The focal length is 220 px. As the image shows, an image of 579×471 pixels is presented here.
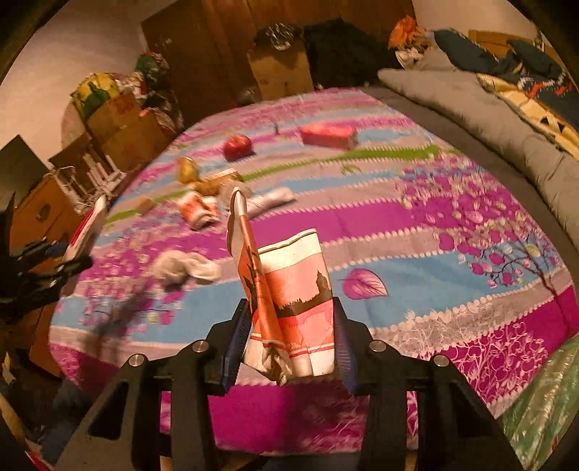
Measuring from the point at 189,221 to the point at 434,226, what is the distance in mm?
375

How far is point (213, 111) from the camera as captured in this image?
2.037 meters

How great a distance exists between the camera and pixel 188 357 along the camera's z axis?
0.213 ft

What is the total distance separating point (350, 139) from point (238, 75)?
6.294 feet

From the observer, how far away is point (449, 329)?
162mm

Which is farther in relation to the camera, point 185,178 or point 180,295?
point 185,178

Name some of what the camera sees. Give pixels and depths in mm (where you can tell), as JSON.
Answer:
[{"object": "crumpled white tissue", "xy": [185, 268], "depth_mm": 253}, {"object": "green bag", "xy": [543, 409]}, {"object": "white wrapper", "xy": [271, 199], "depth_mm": 332}, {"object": "red box", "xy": [328, 136], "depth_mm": 457}, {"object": "red apple", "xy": [237, 147], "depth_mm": 499}, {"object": "grey quilt", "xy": [470, 105]}]

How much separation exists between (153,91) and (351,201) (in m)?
2.340

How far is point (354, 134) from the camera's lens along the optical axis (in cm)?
44.6

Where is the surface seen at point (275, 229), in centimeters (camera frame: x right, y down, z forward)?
(-1.9, -2.4, 30.2)

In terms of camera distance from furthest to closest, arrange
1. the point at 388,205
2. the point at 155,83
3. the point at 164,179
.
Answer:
the point at 155,83, the point at 164,179, the point at 388,205

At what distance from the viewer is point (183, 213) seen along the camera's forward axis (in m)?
0.365

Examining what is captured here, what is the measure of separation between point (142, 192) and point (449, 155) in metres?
0.821

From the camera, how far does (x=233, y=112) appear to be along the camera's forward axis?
1.056 metres

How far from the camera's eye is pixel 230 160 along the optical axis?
0.523m

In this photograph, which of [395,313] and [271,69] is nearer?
[395,313]

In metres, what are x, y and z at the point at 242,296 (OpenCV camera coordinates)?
(-0.050, 0.053, 0.230)

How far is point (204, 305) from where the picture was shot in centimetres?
23.0
